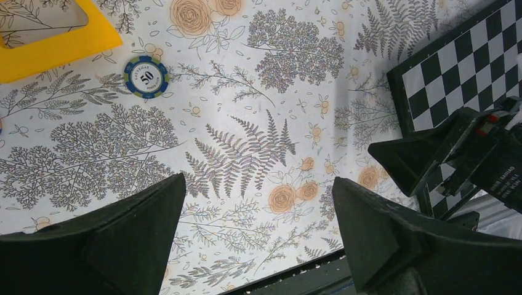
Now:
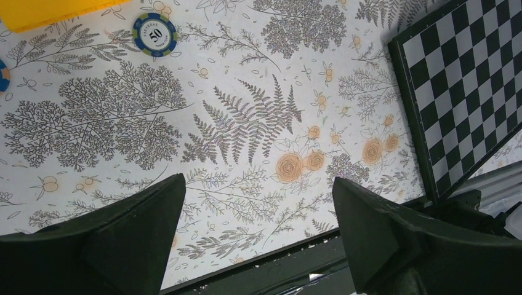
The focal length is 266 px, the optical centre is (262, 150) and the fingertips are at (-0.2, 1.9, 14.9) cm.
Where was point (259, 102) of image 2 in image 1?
[252, 137]
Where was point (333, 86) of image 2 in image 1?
[329, 118]
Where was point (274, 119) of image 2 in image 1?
[268, 153]
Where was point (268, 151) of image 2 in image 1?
[261, 184]
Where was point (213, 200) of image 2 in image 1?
[205, 233]
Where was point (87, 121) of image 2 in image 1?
[79, 164]
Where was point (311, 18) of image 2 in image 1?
[307, 52]
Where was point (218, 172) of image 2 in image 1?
[210, 206]
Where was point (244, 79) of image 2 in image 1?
[236, 116]
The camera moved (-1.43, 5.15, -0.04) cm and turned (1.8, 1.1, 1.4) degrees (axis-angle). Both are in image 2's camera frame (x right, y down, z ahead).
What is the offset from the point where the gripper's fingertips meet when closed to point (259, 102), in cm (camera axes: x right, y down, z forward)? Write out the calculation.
Match in image 1: (252, 137)
Lens distortion: small
Without the rotation = (252, 137) rotated by (-1.8, -1.1, -1.4) degrees = (247, 146)
Disparity in y = 146 - 102 = 44 px
Pixels from centre = 146 - 150 = -4 px
Depth = (focal length * move down - pixels from centre * move ahead) / disparity = (266 * 5.15 - (-4) * (-0.04)) / 44 = (1369.9 - 0.16) / 44 = 1369.74 / 44 = 31.1 cm
Right of the camera = (x - centre x) * depth / focal length = (259 - 262) * 31.1 / 266 = -0.4 cm
Down from the camera = (y - centre y) * depth / focal length = (102 - 150) * 31.1 / 266 = -5.6 cm
From the fingertips = (right, down, depth) - fingertips = (-0.4, -5.6, 31.1) - (-0.2, 1.9, 14.9) = (-0.2, -7.5, 16.2) cm
Would closing now pinch that exact spot? no
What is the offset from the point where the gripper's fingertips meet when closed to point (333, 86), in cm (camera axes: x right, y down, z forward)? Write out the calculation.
Match in image 1: (329, 118)
Lens distortion: small
Without the rotation = (329, 118) rotated by (-1.8, -1.1, -1.4) degrees = (323, 125)
Disparity in y = 125 - 86 = 39 px
Pixels from centre = 125 - 150 = -25 px
Depth = (focal length * move down - pixels from centre * move ahead) / disparity = (266 * 5.15 - (-25) * (-0.04)) / 39 = (1369.9 - 1) / 39 = 1368.9 / 39 = 35.1 cm
Right of the camera = (x - centre x) * depth / focal length = (333 - 262) * 35.1 / 266 = 9.4 cm
Down from the camera = (y - centre y) * depth / focal length = (86 - 150) * 35.1 / 266 = -8.4 cm
From the fingertips = (right, down, depth) - fingertips = (9.4, -8.4, 35.1) - (-0.2, 1.9, 14.9) = (9.6, -10.3, 20.2) cm
Would closing now pinch that exact spot? no
